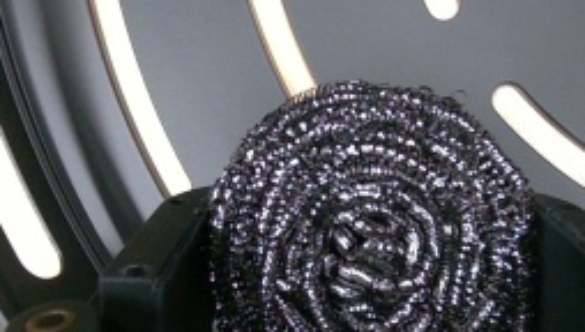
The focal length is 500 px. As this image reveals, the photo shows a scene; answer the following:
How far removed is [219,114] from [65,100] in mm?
41

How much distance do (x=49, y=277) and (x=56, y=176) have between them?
0.089ft

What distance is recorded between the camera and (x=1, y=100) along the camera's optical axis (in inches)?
5.41

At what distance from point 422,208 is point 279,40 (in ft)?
0.221

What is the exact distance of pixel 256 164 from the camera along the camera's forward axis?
0.272 ft

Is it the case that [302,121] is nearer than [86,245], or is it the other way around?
[302,121]

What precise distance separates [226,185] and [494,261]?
0.046 metres

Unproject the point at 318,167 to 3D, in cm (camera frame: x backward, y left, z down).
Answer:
(-8.0, -0.4, 0.0)

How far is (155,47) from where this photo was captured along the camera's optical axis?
0.132 m

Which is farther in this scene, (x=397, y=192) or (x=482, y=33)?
(x=482, y=33)

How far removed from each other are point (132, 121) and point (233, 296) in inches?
2.68

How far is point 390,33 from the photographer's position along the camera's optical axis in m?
0.125

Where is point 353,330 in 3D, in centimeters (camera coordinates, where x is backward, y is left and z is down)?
(-7.9, -1.0, 2.6)

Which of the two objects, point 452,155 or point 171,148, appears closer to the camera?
point 452,155

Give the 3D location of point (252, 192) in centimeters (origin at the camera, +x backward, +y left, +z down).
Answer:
(-8.3, 0.6, 0.4)

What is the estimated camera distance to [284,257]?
80 millimetres

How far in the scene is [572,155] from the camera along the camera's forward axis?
0.393 feet

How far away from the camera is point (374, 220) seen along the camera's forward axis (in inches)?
3.09

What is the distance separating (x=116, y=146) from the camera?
134 mm

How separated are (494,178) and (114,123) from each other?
0.097m

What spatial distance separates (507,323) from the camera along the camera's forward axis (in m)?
0.081
